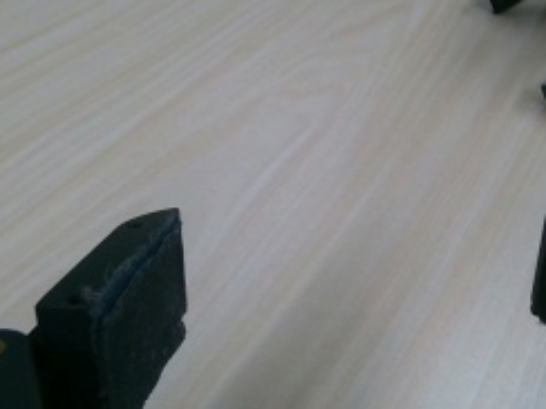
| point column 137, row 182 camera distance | 21.3cm. |
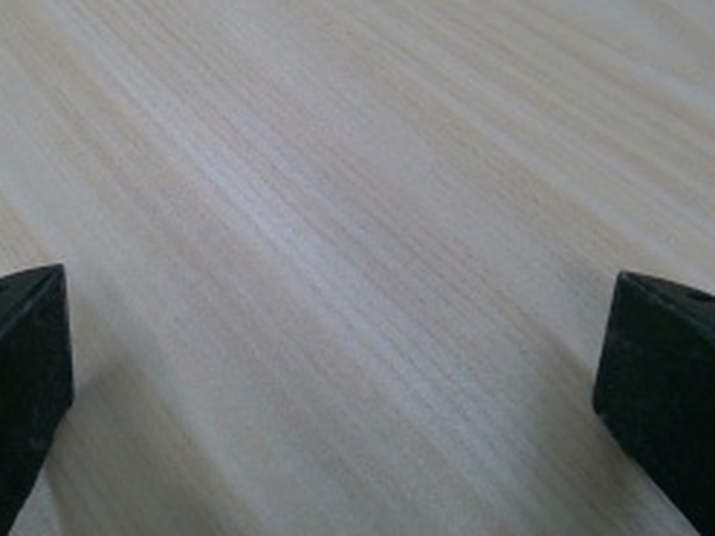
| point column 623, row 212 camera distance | 12.5cm. |
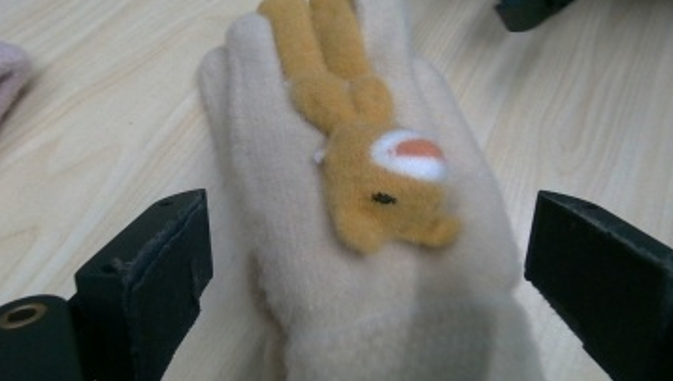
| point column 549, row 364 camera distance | 14.5cm. |
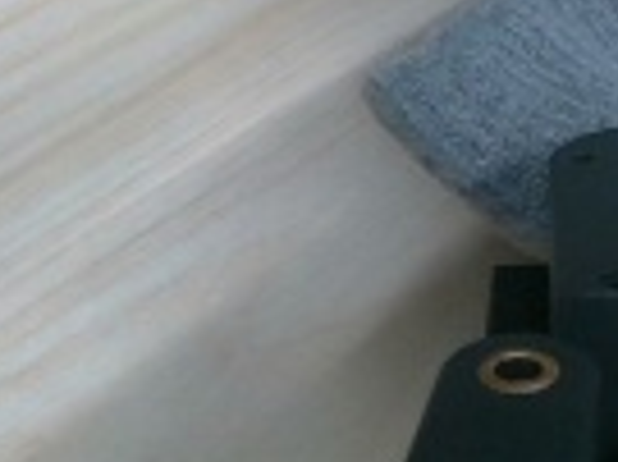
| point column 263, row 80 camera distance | 16.0cm. |
